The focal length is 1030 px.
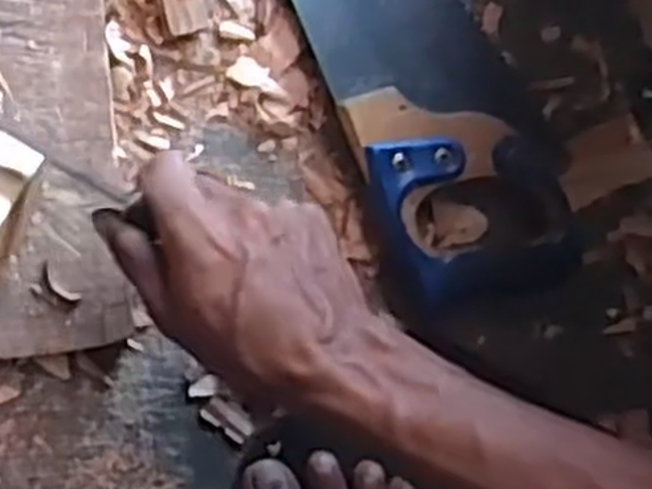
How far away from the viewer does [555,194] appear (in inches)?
24.11

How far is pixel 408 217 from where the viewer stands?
1.911ft

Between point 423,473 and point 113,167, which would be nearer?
point 423,473

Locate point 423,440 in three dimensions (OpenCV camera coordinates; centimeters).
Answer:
(3.9, 8.0, 43.7)

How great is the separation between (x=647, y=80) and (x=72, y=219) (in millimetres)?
353

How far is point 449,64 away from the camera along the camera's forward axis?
1.949 ft

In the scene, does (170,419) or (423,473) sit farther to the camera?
(170,419)

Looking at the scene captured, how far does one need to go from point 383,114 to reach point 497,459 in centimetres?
21.9

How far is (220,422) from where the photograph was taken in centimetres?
58.5

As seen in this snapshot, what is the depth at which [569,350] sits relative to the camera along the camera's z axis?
0.634 meters

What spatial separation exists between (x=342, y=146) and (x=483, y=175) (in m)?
0.080

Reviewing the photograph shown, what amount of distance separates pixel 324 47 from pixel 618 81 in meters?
0.194

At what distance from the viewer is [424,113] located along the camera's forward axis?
1.918 ft

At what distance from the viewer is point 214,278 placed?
1.470 feet

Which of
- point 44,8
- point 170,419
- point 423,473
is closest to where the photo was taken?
point 423,473

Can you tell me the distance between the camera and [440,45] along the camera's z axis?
0.592m

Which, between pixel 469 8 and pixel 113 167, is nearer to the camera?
pixel 113 167

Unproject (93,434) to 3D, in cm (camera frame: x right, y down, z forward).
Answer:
(-13.0, 10.7, 56.9)

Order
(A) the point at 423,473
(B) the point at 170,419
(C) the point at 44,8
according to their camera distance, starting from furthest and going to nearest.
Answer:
(B) the point at 170,419, (C) the point at 44,8, (A) the point at 423,473

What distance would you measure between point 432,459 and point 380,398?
3.2 centimetres

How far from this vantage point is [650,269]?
65.0 centimetres

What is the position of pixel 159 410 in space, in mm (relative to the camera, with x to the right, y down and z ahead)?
(-94, 94, 578)

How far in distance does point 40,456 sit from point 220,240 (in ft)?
0.653
